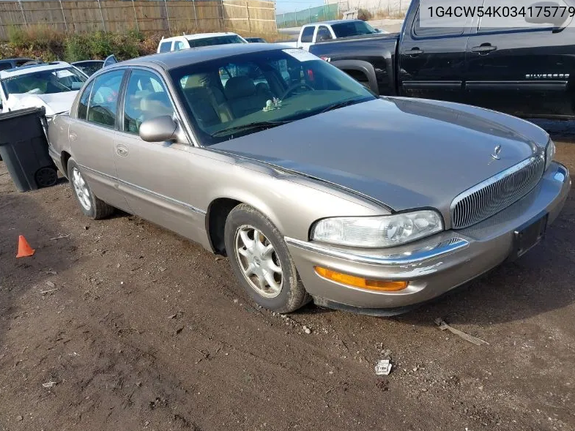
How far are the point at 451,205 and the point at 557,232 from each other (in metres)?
1.95

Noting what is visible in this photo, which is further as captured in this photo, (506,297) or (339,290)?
(506,297)

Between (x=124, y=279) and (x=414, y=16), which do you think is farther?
(x=414, y=16)

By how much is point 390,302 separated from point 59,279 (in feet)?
9.96

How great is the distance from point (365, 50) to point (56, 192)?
16.0ft

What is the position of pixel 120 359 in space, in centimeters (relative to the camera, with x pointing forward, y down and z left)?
(315, 91, 105)

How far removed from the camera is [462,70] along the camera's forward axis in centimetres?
653

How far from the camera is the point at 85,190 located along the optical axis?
5536 millimetres

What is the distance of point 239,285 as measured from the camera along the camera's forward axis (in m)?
3.84

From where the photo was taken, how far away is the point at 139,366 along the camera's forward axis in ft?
10.0

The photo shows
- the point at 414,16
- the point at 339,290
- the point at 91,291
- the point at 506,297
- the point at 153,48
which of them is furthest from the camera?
the point at 153,48

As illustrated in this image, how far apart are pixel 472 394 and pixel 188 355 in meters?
1.65

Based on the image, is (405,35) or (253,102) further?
(405,35)

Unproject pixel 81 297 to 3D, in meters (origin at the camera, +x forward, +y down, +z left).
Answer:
(4.00, 0.66, 1.64)

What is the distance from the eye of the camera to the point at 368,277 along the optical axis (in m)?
2.63

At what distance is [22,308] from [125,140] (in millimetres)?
1572

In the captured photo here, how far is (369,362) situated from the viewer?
2.86 meters

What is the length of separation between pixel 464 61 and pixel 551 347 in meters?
4.65

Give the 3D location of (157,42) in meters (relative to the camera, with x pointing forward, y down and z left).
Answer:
(33.73, -11.55, 8.72)

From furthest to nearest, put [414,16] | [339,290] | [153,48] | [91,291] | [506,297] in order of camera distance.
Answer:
[153,48] → [414,16] → [91,291] → [506,297] → [339,290]

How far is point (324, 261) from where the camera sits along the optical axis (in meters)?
2.76

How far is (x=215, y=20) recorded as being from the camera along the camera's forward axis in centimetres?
3849

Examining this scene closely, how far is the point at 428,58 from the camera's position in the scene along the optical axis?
22.4ft
